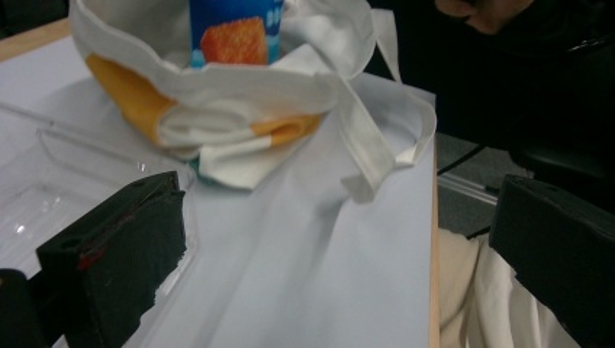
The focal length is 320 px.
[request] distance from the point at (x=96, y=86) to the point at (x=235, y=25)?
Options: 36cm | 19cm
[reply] 19cm
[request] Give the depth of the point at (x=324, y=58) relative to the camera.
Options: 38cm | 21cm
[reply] 38cm
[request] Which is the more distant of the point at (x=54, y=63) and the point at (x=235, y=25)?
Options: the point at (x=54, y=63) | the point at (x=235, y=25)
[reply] the point at (x=54, y=63)
